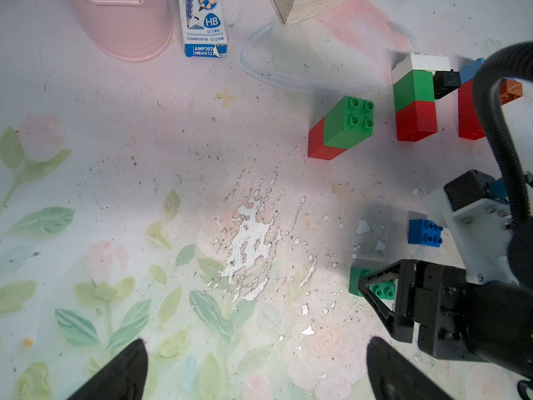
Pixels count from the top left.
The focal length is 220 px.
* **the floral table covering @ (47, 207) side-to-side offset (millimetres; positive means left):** +205
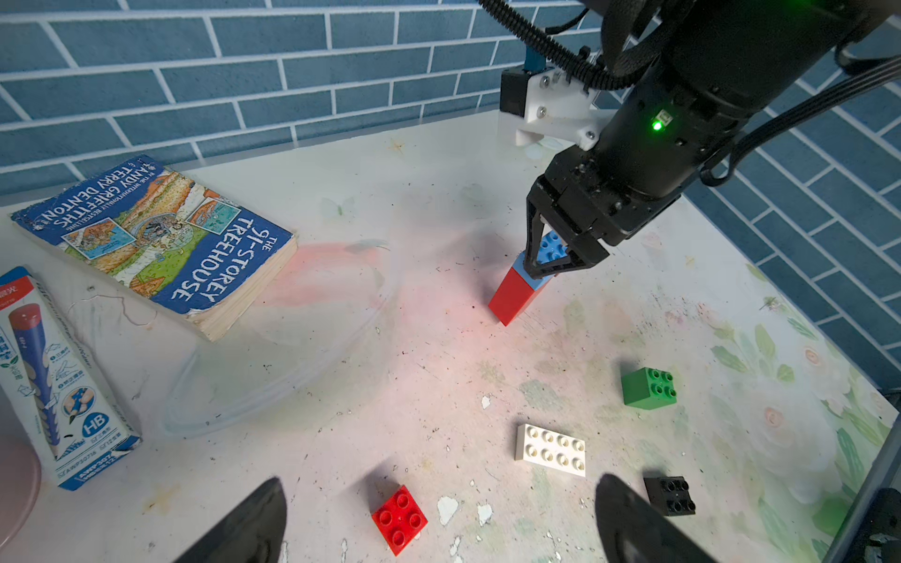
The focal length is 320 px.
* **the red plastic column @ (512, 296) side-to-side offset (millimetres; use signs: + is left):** -76
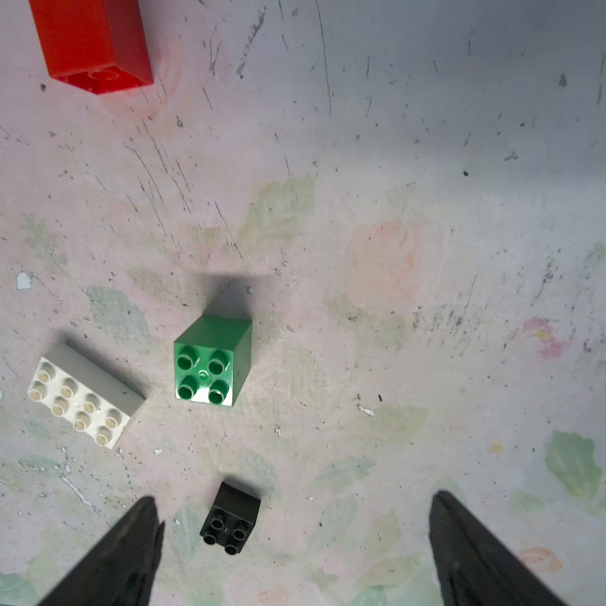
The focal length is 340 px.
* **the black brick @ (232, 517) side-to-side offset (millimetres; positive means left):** +38
